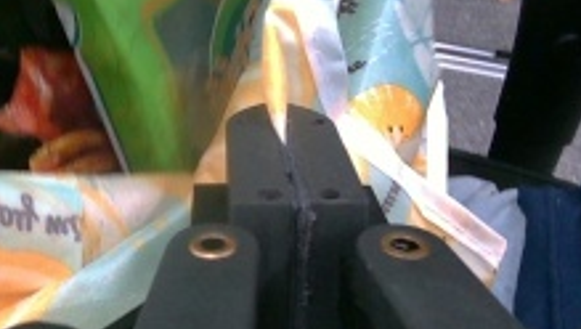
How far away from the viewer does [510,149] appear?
531 millimetres

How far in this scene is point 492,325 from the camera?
6.3cm

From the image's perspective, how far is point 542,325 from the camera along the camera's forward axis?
0.928 ft

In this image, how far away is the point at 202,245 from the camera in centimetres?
7.4

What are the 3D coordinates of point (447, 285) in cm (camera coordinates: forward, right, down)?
(6.8, 1.7, 1.3)

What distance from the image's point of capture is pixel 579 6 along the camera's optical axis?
0.416 metres

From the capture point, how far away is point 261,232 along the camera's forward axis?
3.18 inches

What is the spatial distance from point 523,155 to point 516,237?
0.219m

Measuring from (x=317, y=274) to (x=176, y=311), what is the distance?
1.06 inches

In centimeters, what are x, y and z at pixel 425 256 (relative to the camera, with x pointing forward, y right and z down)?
(7.3, 1.6, 1.1)

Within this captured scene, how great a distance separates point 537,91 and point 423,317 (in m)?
0.459

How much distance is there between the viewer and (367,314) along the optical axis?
73 mm

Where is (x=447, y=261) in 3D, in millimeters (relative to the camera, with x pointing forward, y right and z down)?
(72, 18, 11)

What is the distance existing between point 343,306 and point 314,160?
0.88 inches

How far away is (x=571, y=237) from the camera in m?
0.324

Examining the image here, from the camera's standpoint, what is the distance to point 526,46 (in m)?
0.453

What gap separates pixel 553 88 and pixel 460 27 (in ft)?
3.180
